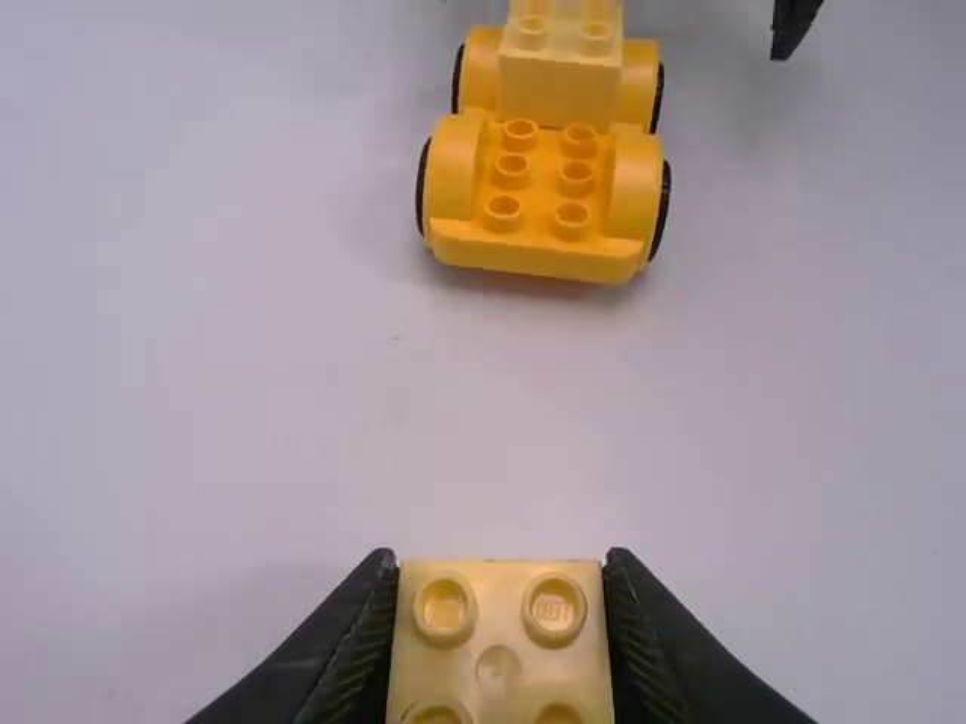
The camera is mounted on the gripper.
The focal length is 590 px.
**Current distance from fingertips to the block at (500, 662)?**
I estimate 0.5 in.

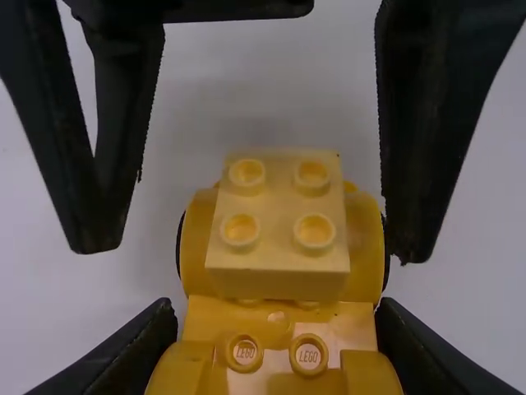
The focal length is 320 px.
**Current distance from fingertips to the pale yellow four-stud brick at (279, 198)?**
I estimate 1.5 in.

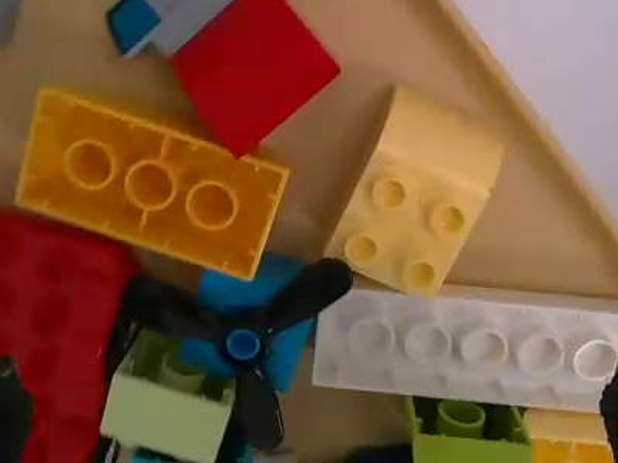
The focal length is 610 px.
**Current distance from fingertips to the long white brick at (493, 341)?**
I estimate 3.7 in.

